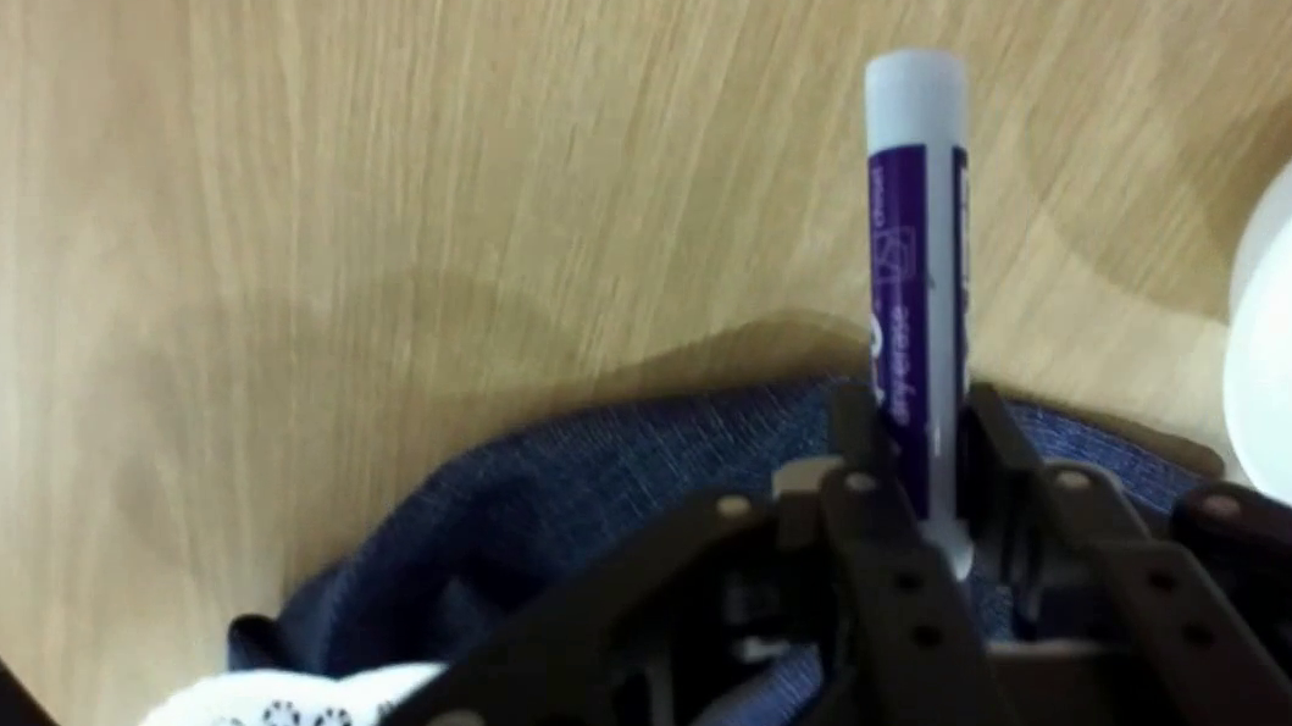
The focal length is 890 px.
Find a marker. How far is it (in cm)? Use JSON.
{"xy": [918, 103], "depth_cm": 15.0}
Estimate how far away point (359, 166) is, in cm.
28.1
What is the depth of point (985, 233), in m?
0.282
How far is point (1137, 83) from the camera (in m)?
0.258
